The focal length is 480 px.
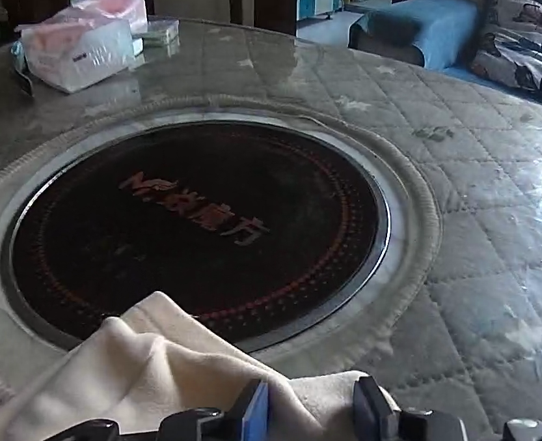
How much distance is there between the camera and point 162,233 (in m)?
0.280

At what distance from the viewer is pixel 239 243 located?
27.0 centimetres

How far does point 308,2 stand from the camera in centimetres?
312.8

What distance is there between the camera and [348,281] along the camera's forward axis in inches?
9.37

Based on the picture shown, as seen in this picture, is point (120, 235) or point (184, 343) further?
point (120, 235)

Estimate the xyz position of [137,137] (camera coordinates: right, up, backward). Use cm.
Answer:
(-10.8, 6.9, -38.3)

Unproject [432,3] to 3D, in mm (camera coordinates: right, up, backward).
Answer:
(540, 768, -1512)

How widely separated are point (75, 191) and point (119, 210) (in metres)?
0.048

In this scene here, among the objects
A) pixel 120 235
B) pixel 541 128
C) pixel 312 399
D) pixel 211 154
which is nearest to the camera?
pixel 312 399

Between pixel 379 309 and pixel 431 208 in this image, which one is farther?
pixel 431 208

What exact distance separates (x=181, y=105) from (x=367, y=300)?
280 millimetres

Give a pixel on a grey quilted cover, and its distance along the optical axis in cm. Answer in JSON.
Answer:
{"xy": [538, 279], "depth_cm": 23.4}

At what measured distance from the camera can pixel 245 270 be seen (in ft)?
0.825

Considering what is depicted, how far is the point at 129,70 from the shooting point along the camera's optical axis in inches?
20.34

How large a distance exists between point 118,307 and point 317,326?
9.9 cm

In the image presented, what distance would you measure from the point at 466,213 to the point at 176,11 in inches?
109.23

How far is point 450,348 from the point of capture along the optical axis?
19.7 centimetres

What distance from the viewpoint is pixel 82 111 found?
0.433 m
